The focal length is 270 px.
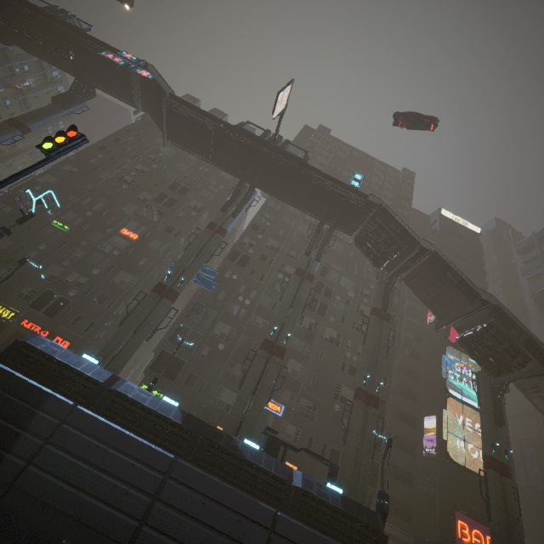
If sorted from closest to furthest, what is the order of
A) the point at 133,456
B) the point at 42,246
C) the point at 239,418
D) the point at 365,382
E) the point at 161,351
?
the point at 133,456, the point at 239,418, the point at 365,382, the point at 161,351, the point at 42,246

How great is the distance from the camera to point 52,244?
28938 millimetres

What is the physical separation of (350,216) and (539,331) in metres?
58.8

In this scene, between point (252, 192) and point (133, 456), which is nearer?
point (133, 456)

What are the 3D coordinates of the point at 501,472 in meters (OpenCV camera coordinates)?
(19.72, 17.17, 23.33)

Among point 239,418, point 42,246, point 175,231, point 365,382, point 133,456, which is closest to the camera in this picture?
point 133,456

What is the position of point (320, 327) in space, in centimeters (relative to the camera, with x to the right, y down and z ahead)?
(596, 679, 3319)

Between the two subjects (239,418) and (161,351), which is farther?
(161,351)

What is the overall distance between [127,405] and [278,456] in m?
10.5

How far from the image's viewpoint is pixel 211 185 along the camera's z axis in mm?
42719

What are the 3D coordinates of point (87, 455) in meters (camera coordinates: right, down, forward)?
(-9.10, 9.01, 13.38)

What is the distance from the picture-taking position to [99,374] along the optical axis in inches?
633

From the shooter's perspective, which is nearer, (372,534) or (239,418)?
(372,534)

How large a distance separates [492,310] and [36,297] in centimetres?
4286

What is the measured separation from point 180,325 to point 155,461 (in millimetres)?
15123

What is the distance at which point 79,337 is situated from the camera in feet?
86.0

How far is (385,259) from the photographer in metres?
28.0

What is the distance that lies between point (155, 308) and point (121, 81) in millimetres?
29178

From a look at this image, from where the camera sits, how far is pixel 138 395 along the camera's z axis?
16.0m

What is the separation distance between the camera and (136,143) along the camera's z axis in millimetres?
41875

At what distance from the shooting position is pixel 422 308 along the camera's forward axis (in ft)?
145

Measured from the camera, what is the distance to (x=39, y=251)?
1109 inches

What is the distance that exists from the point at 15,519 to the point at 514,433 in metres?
73.3
